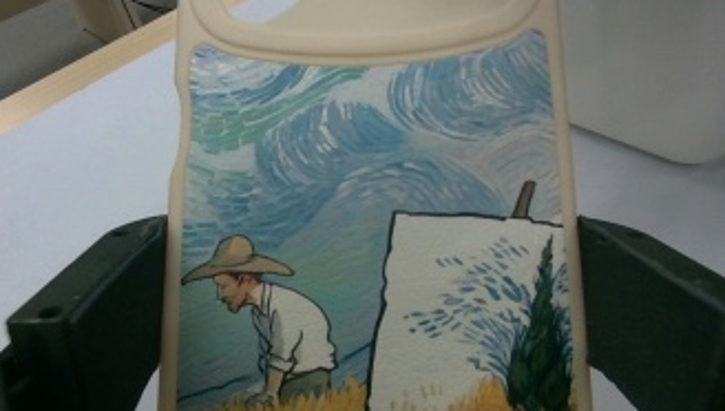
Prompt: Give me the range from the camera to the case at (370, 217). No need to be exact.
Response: Around 0.08 m.

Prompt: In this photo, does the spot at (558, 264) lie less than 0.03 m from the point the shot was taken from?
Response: Nope.

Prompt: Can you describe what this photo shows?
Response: Two dark gripper fingers sit on either side of a cream-colored phone case decorated with a painterly picture. The picture has a swirling blue sky, a man in a straw hat bending over in a golden field, and a canvas on an easel beside a dark green tree. Behind it are a white surface with a light wooden edge and part of a rounded white object.

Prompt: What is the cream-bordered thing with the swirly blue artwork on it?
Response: It looks like a phone case with a Van Gogh-style illustration on its back.

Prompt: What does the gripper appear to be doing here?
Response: It appears to be grasping or holding the illustrated phone case between its two fingers.

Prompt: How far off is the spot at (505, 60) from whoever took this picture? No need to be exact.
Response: Around 0.09 m.

